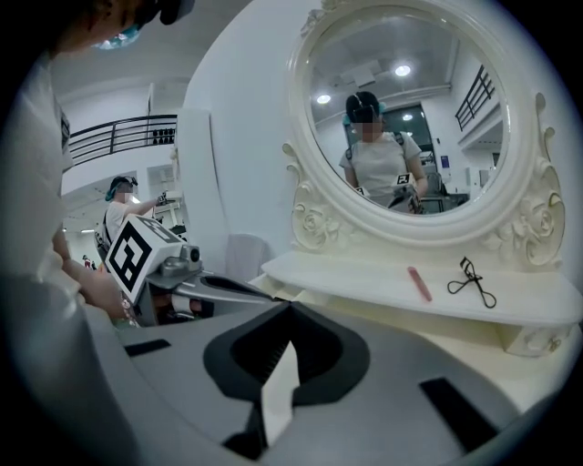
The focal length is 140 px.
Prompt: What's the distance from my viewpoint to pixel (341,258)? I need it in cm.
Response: 33.2

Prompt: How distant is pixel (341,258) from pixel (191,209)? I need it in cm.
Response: 94.7

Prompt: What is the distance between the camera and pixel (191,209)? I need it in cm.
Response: 78.6

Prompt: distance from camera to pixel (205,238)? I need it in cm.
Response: 85.4

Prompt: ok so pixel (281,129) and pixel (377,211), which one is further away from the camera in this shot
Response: pixel (281,129)

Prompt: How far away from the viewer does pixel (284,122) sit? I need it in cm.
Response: 37.7

